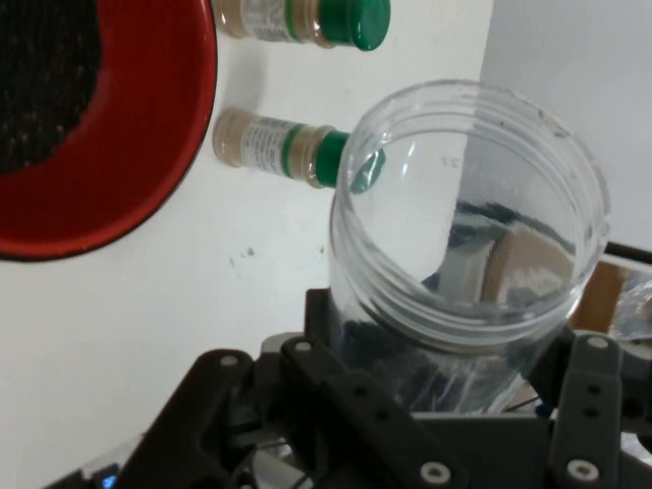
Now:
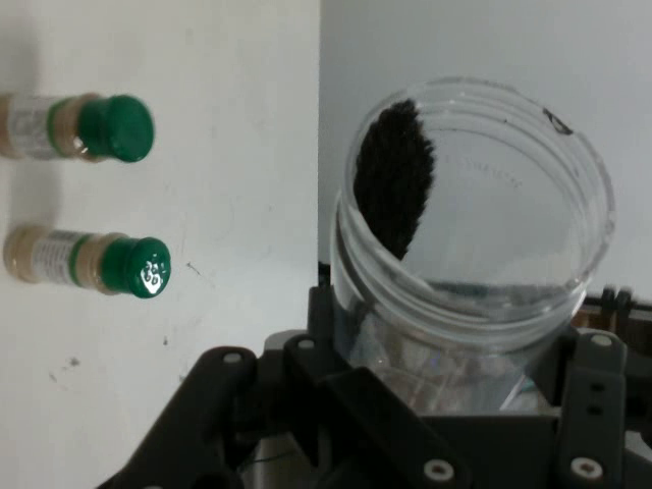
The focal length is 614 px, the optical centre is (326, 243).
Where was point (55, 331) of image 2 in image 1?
[241, 219]
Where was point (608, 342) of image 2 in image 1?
on the gripper
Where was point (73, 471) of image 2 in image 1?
hidden
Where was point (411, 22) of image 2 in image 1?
out of view
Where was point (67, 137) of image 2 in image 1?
[308, 16]
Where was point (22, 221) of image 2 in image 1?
[232, 104]
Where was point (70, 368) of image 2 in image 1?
[247, 257]
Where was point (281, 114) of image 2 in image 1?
[457, 31]
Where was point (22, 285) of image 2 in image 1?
[227, 169]
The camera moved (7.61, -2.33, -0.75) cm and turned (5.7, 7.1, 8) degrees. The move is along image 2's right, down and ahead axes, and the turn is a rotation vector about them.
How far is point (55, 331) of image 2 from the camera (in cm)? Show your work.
In image 1: (241, 219)
Lens distortion: small
With the camera's turn undone = (241, 219) rotated by (-5.7, -7.1, -8) degrees = (163, 298)
Disparity in x = 163 − 55 = 108 px
Pixels from centre = 163 − 326 = -163 px
Depth = (focal length × move right − pixels from centre × move ahead) / disparity = (614 × 7.61 − (-163) × (-0.75)) / 108 = (4672.54 − 122.25) / 108 = 4550.29 / 108 = 42.1 cm
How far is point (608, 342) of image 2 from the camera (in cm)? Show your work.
In image 1: it moves with the camera, so can't triangulate
Estimated depth ≈ 14.6 cm
